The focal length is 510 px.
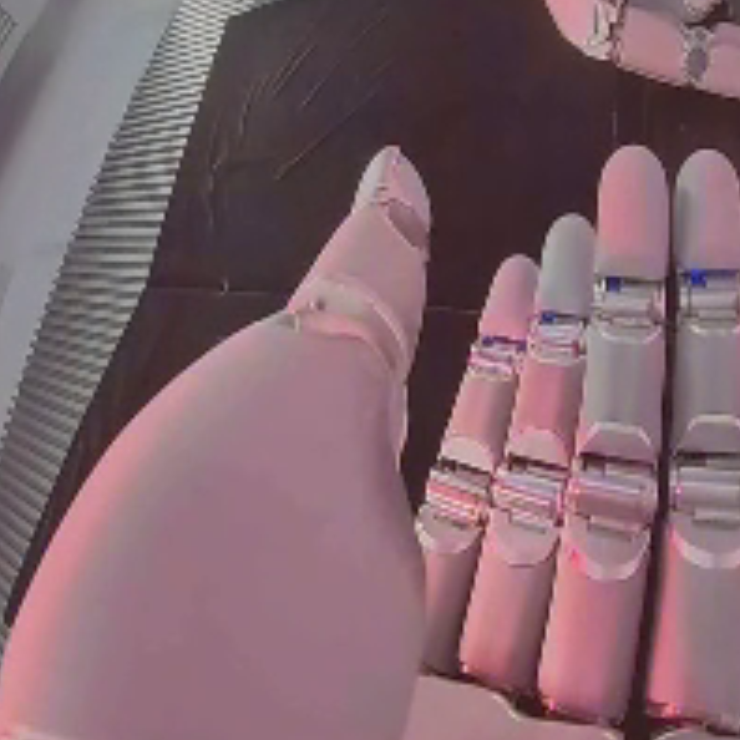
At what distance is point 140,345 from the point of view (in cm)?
113.7

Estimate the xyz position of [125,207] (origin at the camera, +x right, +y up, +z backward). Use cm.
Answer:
(-74.6, 40.1, -141.8)

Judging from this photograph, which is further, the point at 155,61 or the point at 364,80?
the point at 155,61

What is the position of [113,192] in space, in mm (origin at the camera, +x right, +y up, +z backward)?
(-819, 460, -1473)

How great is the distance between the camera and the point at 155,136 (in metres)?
1.453

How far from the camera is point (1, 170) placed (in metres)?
1.721

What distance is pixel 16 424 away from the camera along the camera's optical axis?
1387 mm

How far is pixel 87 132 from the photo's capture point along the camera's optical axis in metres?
1.687

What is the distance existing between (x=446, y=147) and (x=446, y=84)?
130mm

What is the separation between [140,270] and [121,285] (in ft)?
0.260

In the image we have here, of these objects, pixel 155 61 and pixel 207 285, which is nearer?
pixel 207 285

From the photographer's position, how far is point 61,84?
5.996 feet

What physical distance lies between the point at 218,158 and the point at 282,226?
30.6 cm

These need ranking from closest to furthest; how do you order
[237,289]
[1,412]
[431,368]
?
1. [431,368]
2. [237,289]
3. [1,412]

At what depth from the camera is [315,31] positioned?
1160mm

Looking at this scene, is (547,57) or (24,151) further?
(24,151)

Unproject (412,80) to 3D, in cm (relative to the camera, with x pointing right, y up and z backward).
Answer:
(9.0, 47.7, -98.2)

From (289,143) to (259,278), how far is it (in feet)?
0.876

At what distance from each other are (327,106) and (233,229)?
0.302m

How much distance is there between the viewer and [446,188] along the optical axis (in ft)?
2.886

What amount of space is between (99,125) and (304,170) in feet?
3.752

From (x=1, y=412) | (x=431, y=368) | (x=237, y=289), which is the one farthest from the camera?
(x=1, y=412)

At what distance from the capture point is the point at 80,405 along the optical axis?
1256 millimetres
